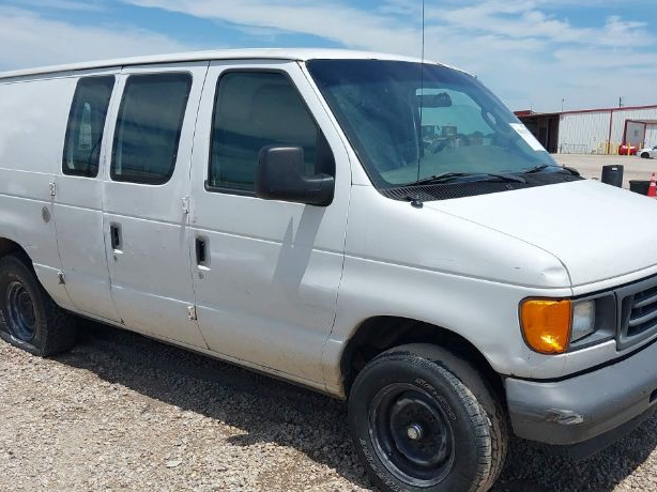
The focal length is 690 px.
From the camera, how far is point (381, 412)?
3.34 metres

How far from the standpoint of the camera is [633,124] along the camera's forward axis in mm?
65168

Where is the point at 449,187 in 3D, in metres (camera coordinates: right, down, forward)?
(0.58, -0.28, 3.29)

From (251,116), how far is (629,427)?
2.45 meters

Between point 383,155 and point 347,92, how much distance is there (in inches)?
16.6

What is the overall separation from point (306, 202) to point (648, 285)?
1.61 metres

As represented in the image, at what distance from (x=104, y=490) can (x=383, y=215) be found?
2.02 meters

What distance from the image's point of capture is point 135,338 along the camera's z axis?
5978mm

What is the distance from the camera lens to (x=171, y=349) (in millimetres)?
5719

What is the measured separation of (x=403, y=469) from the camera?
3342 mm

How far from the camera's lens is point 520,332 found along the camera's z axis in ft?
9.07

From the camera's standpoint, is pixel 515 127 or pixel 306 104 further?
pixel 515 127

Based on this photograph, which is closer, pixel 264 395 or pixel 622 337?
pixel 622 337

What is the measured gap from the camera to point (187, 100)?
13.3 ft

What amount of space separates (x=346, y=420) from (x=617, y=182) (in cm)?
242

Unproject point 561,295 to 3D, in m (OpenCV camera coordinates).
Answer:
(0.92, 0.20, 2.69)

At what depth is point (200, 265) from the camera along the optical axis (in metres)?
3.93

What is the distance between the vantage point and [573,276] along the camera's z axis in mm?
2721

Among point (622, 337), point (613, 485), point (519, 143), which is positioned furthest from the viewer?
point (519, 143)

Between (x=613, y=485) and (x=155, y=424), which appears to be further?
(x=155, y=424)

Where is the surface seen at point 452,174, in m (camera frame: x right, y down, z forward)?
(0.62, -0.35, 3.45)

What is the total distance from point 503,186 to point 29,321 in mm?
4170

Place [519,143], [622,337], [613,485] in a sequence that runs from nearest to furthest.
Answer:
[622,337], [613,485], [519,143]
